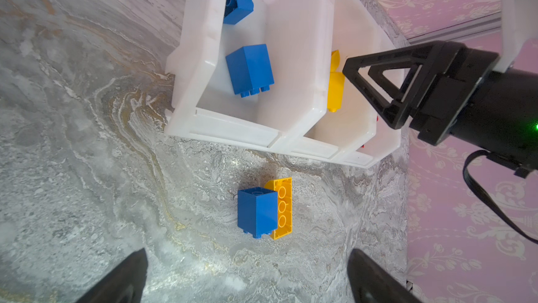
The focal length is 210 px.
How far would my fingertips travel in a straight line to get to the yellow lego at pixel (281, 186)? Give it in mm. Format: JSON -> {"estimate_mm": 159}
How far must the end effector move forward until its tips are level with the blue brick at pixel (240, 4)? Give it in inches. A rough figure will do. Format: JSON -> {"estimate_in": 6}
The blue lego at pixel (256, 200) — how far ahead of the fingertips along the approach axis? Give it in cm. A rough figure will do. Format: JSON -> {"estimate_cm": 10}
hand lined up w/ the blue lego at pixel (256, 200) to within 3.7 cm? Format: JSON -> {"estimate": false}
